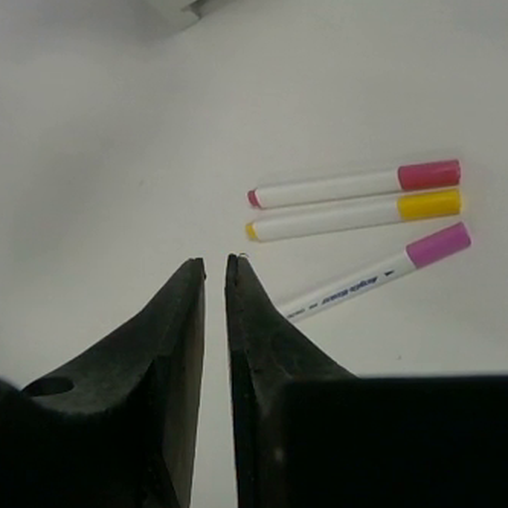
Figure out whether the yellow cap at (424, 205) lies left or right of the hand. Right
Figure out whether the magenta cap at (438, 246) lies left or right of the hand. Right
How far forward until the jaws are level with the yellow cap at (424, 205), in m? Approximately 0.110 m
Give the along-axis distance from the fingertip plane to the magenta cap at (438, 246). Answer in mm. Approximately 88 mm
